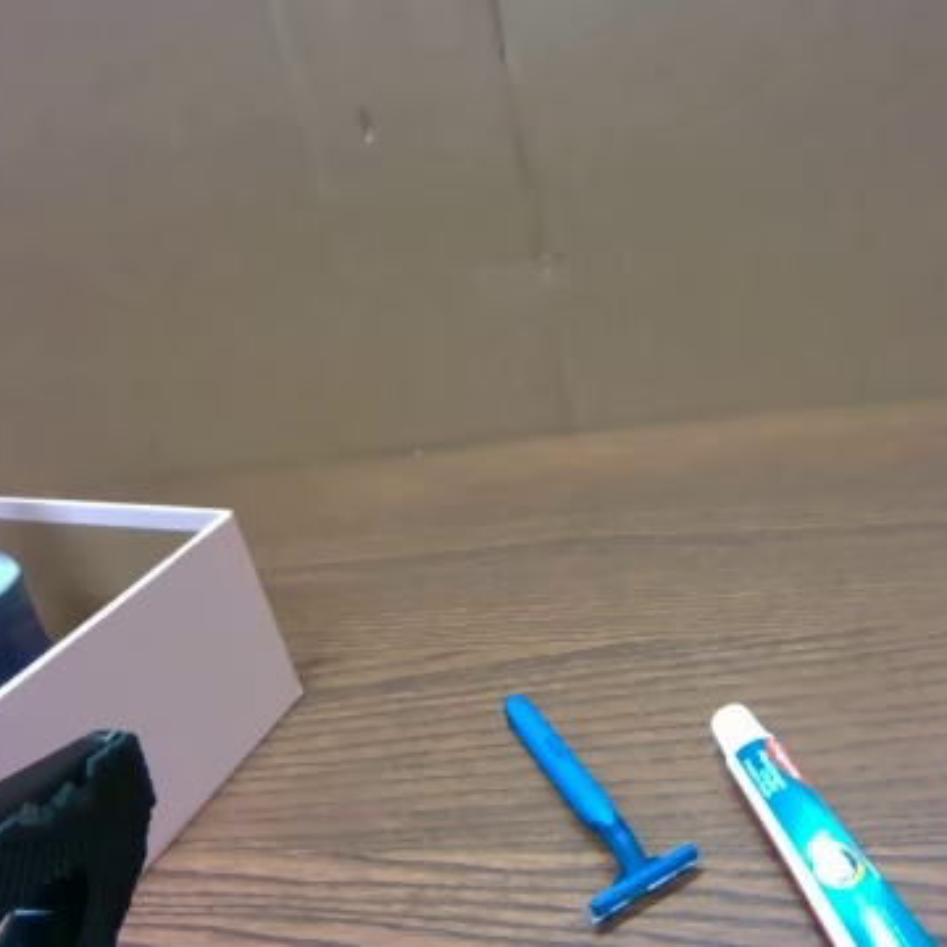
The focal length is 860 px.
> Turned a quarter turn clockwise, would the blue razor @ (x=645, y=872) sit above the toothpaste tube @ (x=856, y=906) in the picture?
yes
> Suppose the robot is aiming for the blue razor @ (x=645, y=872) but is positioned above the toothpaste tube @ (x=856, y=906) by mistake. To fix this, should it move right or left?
left
